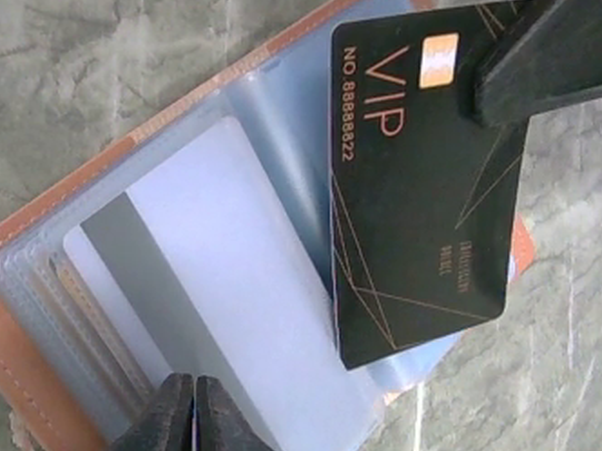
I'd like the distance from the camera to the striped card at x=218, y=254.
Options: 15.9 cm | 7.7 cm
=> 15.9 cm
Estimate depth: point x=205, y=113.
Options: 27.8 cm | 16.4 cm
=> 16.4 cm
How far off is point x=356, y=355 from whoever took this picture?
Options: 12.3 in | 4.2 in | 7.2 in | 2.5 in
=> 7.2 in
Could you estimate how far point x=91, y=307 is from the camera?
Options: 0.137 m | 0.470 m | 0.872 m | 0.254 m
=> 0.137 m
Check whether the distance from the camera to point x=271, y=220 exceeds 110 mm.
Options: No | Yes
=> Yes
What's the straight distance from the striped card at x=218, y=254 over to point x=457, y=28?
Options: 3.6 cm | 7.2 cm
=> 7.2 cm
